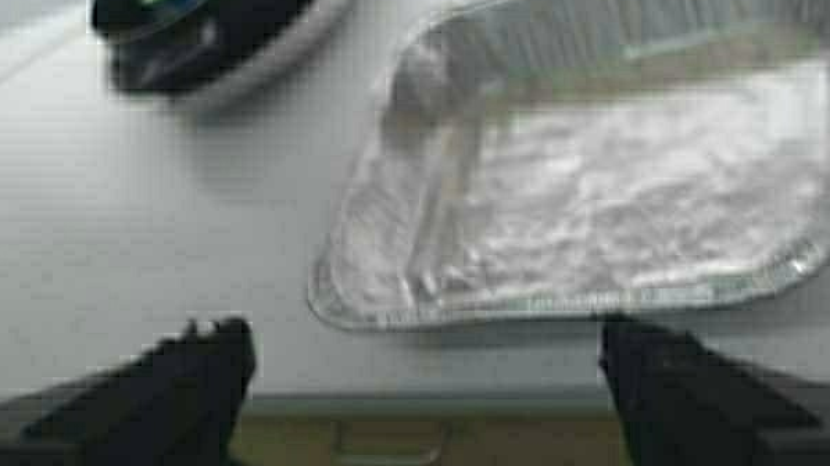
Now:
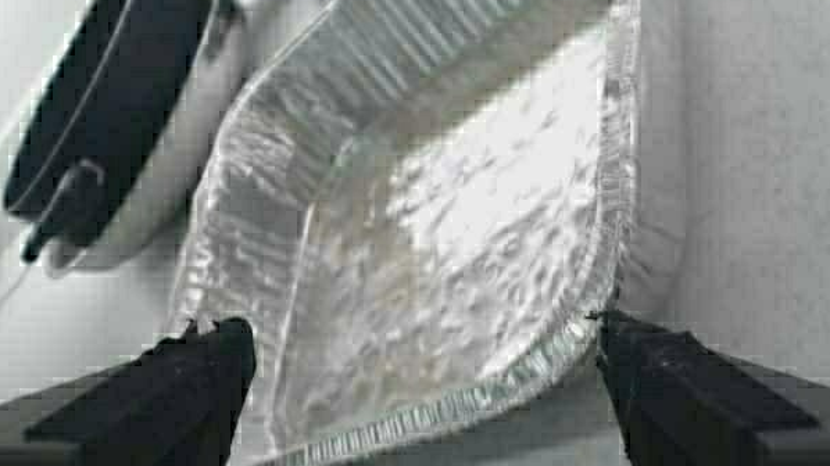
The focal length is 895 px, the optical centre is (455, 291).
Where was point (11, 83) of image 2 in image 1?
out of view
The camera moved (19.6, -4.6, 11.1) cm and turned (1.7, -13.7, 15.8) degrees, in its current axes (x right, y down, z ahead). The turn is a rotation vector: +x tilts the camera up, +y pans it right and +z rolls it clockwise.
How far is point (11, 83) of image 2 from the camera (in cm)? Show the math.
Same point in image 1: out of view, so can't triangulate
Estimated depth ≈ 98.8 cm
